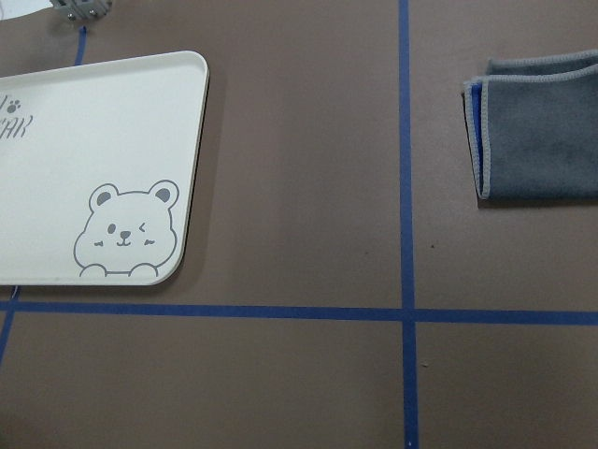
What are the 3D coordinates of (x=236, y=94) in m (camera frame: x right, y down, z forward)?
(-0.068, -0.138, 0.462)

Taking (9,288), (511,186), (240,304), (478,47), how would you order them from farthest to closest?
(9,288)
(478,47)
(240,304)
(511,186)

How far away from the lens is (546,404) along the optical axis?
302 mm

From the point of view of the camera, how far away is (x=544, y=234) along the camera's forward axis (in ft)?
1.117

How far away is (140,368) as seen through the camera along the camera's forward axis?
384 millimetres

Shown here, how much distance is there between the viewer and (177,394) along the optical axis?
368mm

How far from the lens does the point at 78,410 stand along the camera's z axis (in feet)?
1.263

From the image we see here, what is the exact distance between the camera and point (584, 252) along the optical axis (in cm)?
32.9

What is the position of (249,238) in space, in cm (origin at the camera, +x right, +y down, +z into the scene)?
(-4.8, 1.5, 40.1)

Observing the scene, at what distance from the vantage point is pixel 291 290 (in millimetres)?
374

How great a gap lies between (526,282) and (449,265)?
2.24 inches

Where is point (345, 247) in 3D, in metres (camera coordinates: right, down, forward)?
(0.039, 0.021, 0.376)

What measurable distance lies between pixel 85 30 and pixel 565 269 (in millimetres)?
602

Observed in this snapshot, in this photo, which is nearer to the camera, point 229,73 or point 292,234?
point 292,234

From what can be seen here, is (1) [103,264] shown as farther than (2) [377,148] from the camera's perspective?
Yes

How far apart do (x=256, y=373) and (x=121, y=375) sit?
0.128 metres

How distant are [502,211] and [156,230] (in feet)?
1.036

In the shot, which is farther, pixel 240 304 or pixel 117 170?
pixel 117 170

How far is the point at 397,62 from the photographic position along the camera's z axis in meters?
0.427

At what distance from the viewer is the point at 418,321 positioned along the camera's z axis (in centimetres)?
34.1

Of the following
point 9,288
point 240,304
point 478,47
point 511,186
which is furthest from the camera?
point 9,288

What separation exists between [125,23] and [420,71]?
1.222 feet

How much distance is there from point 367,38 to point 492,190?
0.687 feet
